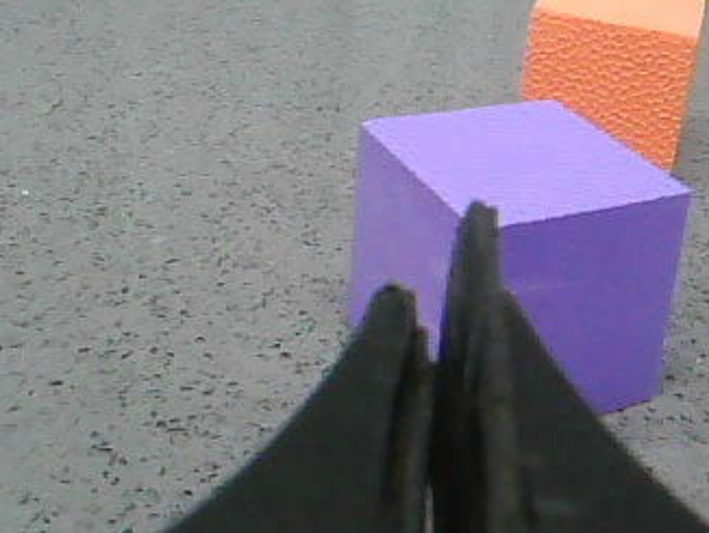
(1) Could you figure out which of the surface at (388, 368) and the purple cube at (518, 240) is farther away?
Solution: the purple cube at (518, 240)
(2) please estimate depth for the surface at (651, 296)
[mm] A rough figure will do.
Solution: about 255 mm
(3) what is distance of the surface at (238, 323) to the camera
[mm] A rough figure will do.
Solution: about 294 mm
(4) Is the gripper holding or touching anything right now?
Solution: Unclear; its tips overlap a purple cube
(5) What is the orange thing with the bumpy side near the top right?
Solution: A textured orange block
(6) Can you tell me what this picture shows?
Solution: Dark gripper fingers are in front of a purple cube on a speckled gray surface, with a textured orange block behind it.
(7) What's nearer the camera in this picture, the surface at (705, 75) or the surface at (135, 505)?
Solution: the surface at (135, 505)
